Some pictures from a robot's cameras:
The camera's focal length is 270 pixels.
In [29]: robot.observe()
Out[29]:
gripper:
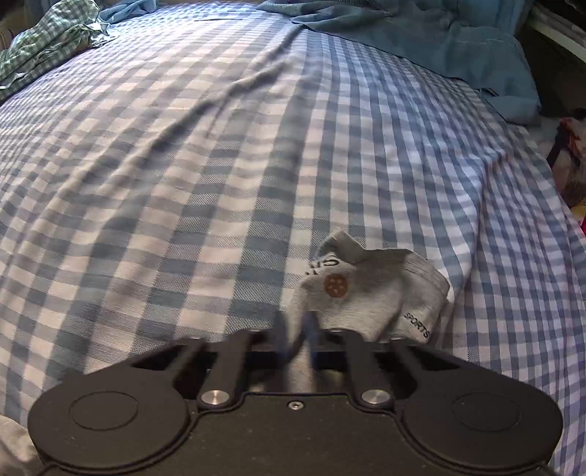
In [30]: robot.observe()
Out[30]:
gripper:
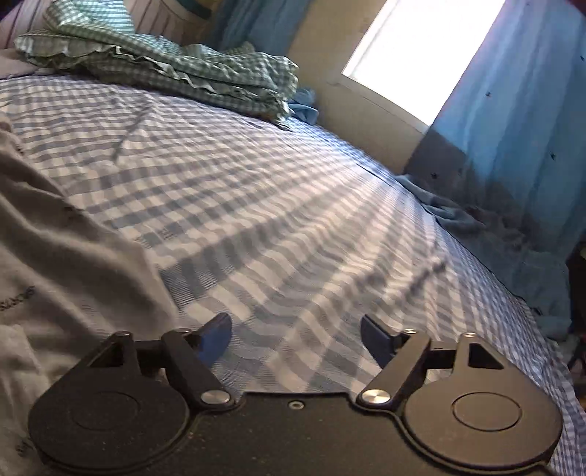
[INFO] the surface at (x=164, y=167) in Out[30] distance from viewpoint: 0.27 m
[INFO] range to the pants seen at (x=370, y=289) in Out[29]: 0.15 m
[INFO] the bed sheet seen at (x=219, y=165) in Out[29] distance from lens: 0.23 m
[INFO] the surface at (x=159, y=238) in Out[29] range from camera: 0.19 m
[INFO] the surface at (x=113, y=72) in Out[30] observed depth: 0.44 m
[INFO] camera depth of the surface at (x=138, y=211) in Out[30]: 0.20 m
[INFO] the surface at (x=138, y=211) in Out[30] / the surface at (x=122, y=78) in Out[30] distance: 0.55 m
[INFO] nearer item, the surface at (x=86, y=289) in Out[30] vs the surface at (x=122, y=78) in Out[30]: the surface at (x=86, y=289) in Out[30]
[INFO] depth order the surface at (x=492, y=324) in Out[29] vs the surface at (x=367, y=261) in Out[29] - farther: the surface at (x=492, y=324) in Out[29]
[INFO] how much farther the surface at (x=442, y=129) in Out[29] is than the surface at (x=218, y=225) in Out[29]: 0.14 m
